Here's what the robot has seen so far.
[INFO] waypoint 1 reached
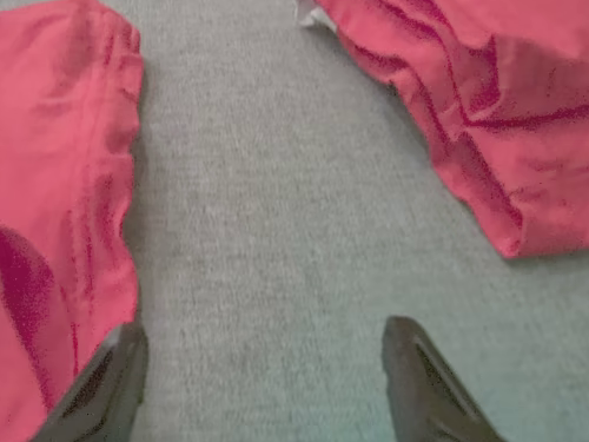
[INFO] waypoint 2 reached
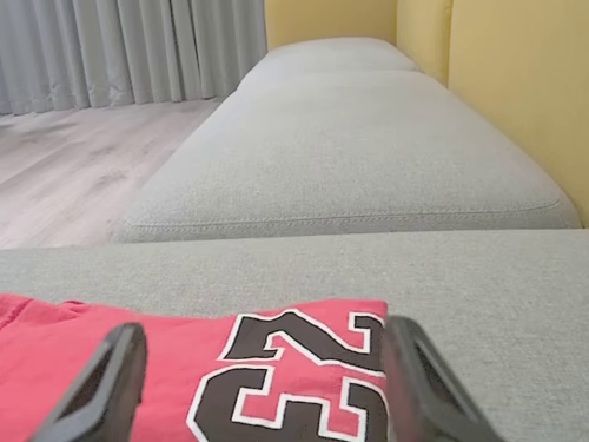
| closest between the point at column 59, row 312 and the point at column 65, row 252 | the point at column 59, row 312 |
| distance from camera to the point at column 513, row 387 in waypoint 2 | 27.1 centimeters |
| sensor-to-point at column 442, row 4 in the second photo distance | 164.7 centimeters |
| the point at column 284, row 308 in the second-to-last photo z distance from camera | 14.2 centimeters |
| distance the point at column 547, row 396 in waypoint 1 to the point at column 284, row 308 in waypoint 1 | 6.4 centimeters |
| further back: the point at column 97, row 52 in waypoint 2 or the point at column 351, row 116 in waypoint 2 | the point at column 97, row 52 in waypoint 2 |
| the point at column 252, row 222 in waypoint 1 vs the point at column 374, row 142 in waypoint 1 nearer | the point at column 252, row 222 in waypoint 1 |
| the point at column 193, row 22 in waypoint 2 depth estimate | 361.7 centimeters |
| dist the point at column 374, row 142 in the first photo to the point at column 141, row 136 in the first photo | 7.3 centimeters |
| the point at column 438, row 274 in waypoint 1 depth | 15.4 centimeters |
